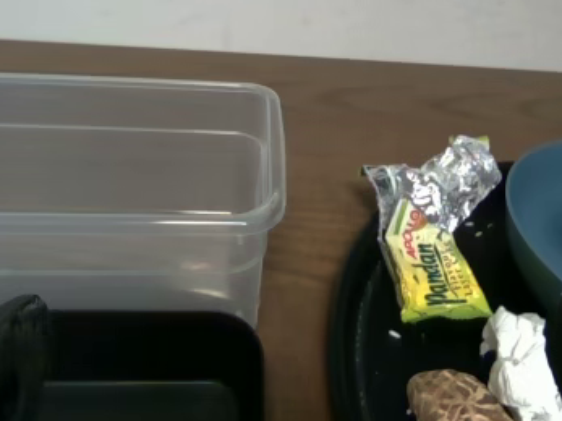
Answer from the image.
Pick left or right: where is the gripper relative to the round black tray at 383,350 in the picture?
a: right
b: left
b
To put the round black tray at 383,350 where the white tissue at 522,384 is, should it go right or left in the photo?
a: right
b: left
a
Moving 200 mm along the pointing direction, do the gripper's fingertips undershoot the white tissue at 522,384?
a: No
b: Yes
a
